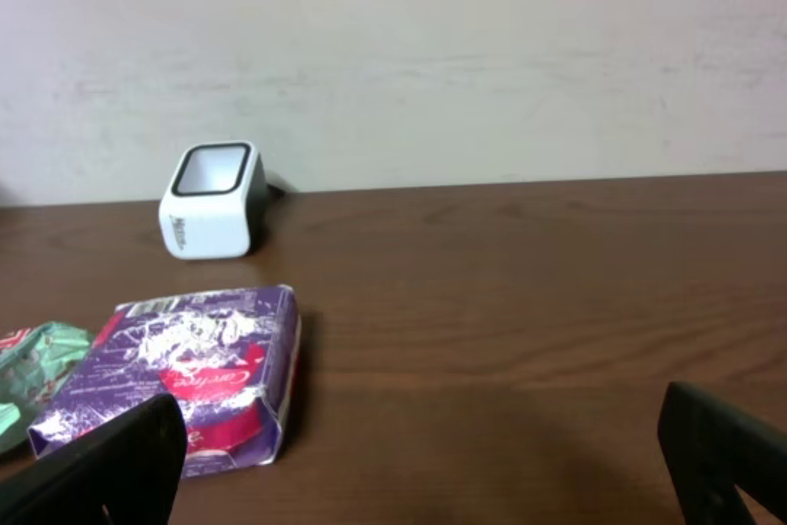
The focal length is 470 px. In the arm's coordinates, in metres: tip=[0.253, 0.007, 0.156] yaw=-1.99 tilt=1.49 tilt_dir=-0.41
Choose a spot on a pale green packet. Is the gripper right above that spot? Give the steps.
Pale green packet: pixel (3, 394)
Going straight down, the gripper lands: below the picture
Offset right in the picture ≈ -0.256 m
Offset up in the picture ≈ 0.139 m
Picture right, in the arm's axes = (cos(yaw), sin(yaw)) = (cos(-1.99), sin(-1.99)) = (-0.407, -0.913)
Picture up, in the arm's axes = (-sin(yaw), cos(yaw)) = (0.913, -0.407)
Move = offset right × picture right + offset up × picture up = -0.256 × (-0.407, -0.913) + 0.139 × (0.913, -0.407) = (0.231, 0.177) m
New position = tip + move = (0.253, 0.007) + (0.231, 0.177) = (0.484, 0.184) m
Length of the move = √(0.231² + 0.177²) = 0.291 m
Lined up (within 0.02 m)? 0.291 ≥ 0.02, so no
